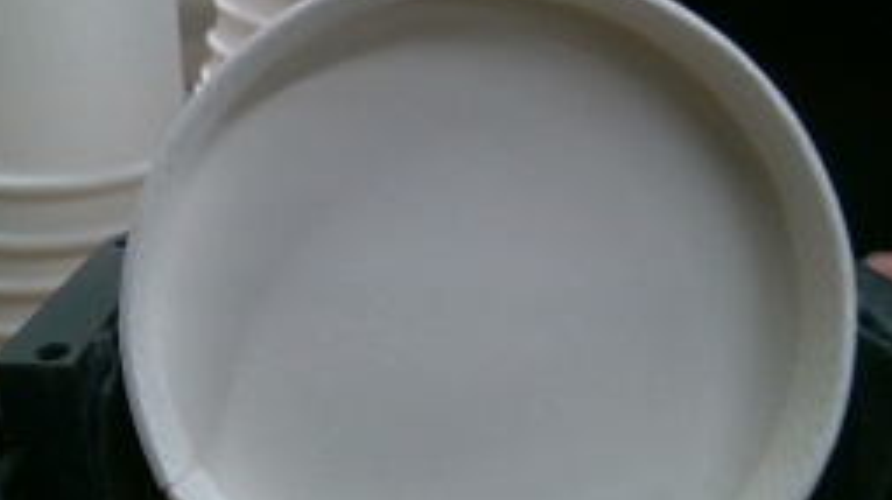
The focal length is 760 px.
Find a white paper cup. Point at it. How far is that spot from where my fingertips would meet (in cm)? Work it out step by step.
Where the fingertips would meet: pixel (445, 309), depth ≈ 11.4 cm
White paper cup: pixel (487, 312), depth ≈ 8.1 cm
Forward = object depth − fingertip depth = 8.1 − 11.4 = -3.3 cm
Right of the fingertips ≈ 0.2 cm
Down from the fingertips ≈ -0.2 cm
Total distance = √(forward² + right² + down²) = √((-3.3)² + 0.2² + (-0.2)²) = 3.3 cm
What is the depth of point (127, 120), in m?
0.191
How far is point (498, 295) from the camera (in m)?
0.081
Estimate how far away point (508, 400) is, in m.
0.081
